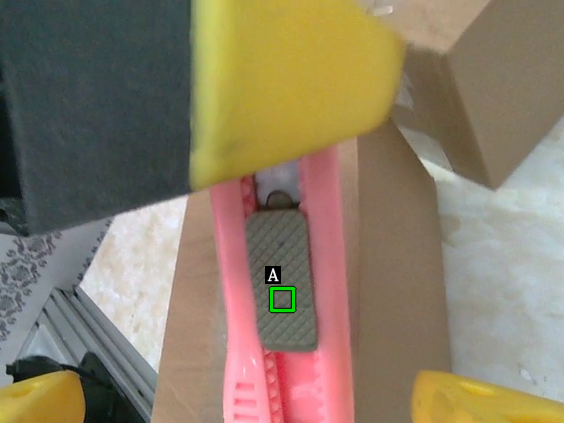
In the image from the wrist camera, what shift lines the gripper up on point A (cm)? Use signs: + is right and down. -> 0.7, -2.4
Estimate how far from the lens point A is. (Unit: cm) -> 8.5
